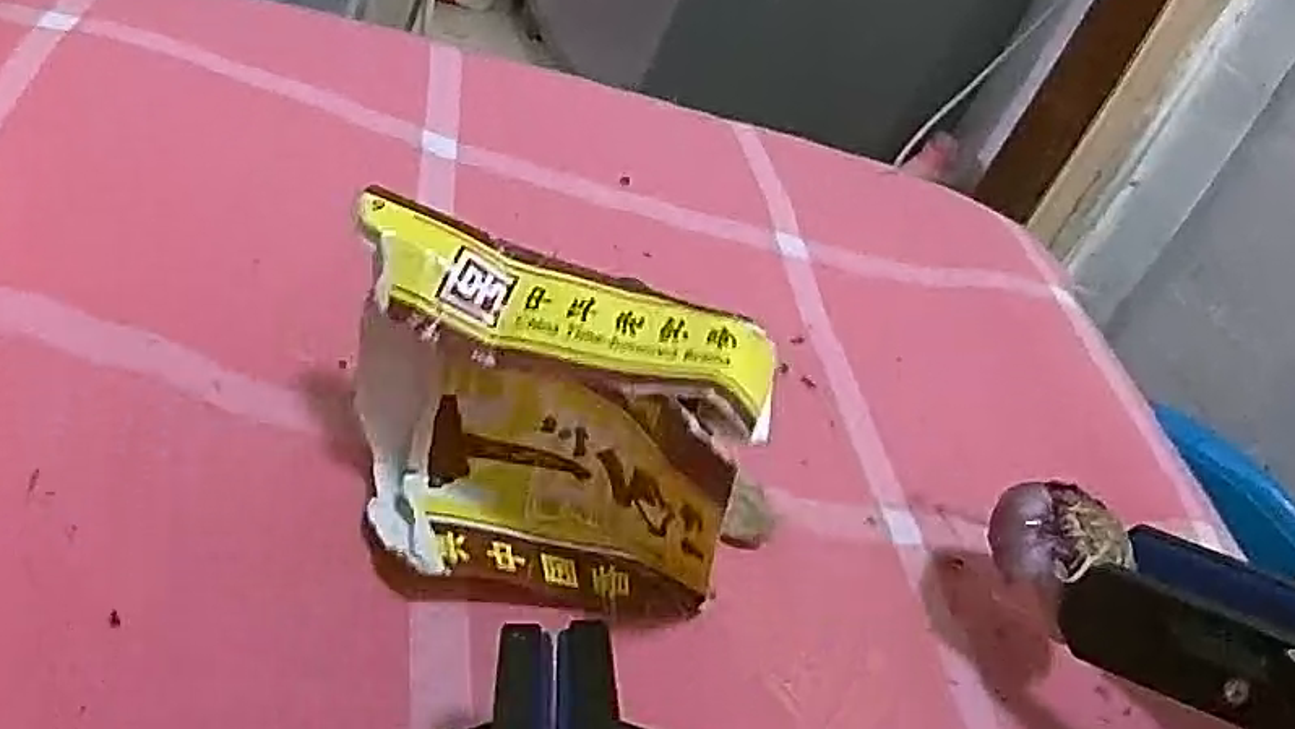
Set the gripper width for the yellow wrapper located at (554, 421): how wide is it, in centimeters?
6.0 cm
